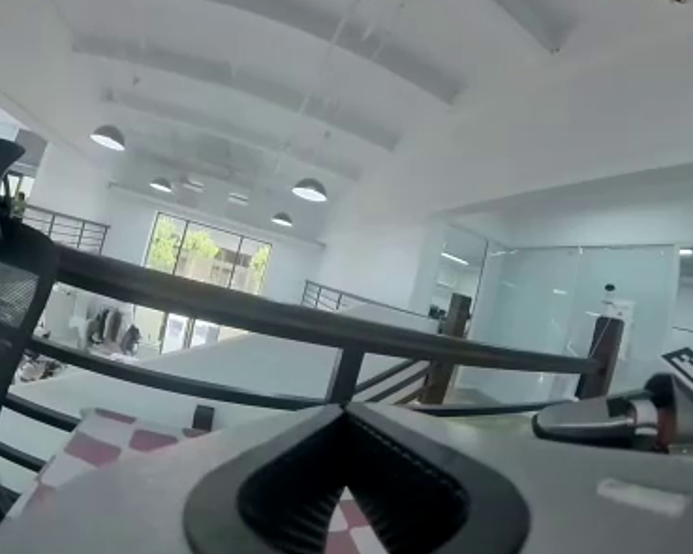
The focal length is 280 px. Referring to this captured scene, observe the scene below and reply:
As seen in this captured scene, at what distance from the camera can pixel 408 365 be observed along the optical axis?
107.66 inches

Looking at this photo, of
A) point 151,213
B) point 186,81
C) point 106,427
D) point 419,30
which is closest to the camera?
point 106,427

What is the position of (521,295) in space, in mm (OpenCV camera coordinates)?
(2862, 314, 4275)

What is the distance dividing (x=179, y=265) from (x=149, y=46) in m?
3.954

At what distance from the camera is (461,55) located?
2.651 metres

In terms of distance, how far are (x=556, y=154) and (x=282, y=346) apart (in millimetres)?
2796

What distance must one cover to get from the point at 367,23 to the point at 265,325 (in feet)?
11.560

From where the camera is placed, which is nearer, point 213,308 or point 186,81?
point 213,308

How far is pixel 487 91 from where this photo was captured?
287.4 cm

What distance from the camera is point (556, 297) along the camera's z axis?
369.3 centimetres

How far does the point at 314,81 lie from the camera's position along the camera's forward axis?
3.387 m

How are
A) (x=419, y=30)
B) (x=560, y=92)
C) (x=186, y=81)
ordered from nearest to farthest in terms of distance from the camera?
(x=560, y=92) → (x=419, y=30) → (x=186, y=81)

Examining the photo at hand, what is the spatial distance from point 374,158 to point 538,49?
3356 millimetres

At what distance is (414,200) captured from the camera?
3941 mm

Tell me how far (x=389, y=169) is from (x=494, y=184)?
248.2 cm

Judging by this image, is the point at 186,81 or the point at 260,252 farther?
the point at 260,252

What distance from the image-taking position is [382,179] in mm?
4946

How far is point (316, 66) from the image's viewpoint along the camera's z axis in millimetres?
3275

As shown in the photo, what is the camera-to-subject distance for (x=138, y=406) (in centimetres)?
166.8

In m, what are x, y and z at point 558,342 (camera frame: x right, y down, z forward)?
(3.021, 0.940, 3.495)

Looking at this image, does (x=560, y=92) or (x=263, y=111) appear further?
(x=263, y=111)

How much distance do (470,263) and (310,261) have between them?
322.0 cm

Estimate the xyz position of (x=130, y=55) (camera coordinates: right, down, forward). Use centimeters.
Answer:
(-329.8, -343.3, 300.9)
